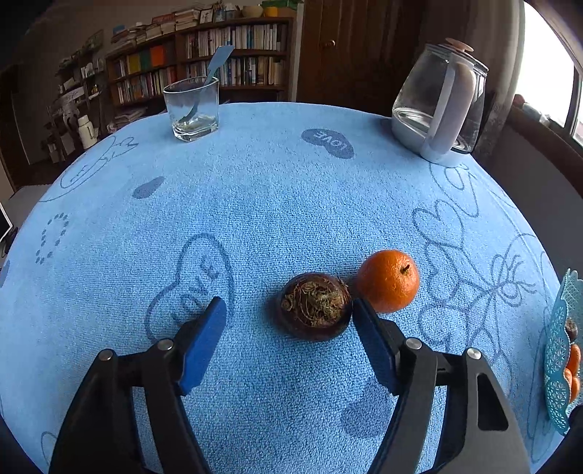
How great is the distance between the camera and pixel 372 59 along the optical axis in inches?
45.21

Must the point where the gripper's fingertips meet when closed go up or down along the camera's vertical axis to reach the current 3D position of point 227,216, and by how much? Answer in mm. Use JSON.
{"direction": "up", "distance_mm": 53}

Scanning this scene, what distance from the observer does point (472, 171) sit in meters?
0.276

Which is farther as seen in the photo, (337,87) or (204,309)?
(337,87)

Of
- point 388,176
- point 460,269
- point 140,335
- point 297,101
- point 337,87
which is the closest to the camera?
point 140,335

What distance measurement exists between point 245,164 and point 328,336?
0.176m

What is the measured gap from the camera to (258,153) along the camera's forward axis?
9.02 inches

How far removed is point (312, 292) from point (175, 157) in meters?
0.215

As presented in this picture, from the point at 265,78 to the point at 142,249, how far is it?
62.42 inches

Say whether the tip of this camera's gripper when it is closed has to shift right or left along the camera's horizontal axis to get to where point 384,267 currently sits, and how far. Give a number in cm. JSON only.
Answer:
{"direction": "right", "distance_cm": 5.4}

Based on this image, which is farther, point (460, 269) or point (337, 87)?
point (337, 87)

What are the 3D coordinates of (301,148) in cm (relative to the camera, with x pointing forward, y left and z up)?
(24.3, -1.5, 10.6)

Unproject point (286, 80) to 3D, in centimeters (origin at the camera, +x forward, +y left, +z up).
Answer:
(126.0, 1.8, 110.5)

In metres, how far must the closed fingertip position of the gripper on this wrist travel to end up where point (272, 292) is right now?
0.011

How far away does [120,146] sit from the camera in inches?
9.49

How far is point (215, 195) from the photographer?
181mm

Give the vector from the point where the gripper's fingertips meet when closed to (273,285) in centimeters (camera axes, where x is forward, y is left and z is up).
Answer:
(0.6, 0.9, 0.7)

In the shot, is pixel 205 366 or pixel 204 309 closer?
pixel 205 366

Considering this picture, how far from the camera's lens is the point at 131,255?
0.138 metres

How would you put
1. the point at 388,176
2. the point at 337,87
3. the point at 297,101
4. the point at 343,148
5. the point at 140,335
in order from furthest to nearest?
1. the point at 297,101
2. the point at 337,87
3. the point at 343,148
4. the point at 388,176
5. the point at 140,335

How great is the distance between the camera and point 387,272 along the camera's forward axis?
0.378 ft

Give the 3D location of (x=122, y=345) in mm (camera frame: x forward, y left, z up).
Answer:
(98, 102, -65)

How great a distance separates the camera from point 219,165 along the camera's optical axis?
211 millimetres

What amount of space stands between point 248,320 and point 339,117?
0.335 metres

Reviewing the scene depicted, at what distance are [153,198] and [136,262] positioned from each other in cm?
6.8

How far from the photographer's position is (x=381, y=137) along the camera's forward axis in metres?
0.292
